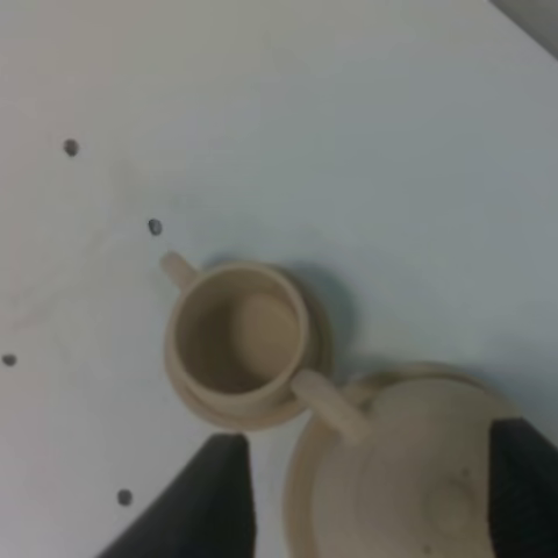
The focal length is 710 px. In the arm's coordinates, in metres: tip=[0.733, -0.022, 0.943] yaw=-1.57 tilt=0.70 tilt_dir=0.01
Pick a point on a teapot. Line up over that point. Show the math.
Teapot: pixel (416, 481)
Spot straight below the gripper: (333, 481)
Offset right in the picture ≈ 0.026 m
Offset up in the picture ≈ -0.001 m
Picture right, in the arm's axes = (cos(yaw), sin(yaw)) = (cos(-1.57), sin(-1.57)) = (0.001, -1.000)
Picture up, in the arm's axes = (-sin(yaw), cos(yaw)) = (1.000, 0.001)
Move = offset right × picture right + offset up × picture up = 0.026 × (0.001, -1.000) + (-0.001) × (1.000, 0.001) = (-0.001, -0.026) m
New position = tip + move = (0.733, -0.022) + (-0.001, -0.026) = (0.732, -0.048) m
Distance to move = √((-0.001)² + (-0.026)²) = 0.026 m
Lined up before the move (within 0.02 m)? 0.026 ≥ 0.02, so no
